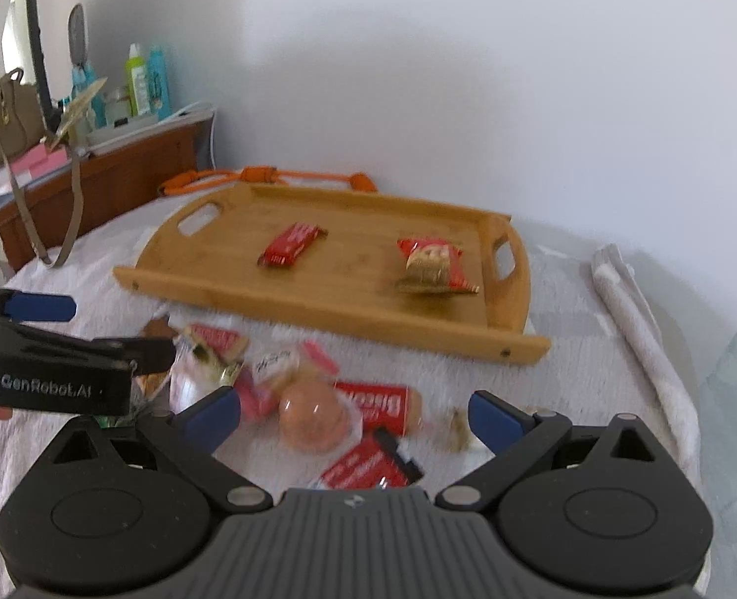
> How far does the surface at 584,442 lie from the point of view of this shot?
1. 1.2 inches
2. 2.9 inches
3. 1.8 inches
2
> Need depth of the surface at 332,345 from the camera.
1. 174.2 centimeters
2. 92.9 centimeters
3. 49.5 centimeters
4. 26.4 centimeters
4
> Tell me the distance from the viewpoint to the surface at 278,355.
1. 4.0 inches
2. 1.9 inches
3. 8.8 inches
3
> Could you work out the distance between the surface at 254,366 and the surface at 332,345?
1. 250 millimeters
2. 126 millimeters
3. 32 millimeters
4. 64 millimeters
4
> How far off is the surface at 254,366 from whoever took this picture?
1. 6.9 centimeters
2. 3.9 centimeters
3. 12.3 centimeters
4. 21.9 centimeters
4
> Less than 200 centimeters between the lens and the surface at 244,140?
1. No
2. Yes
2
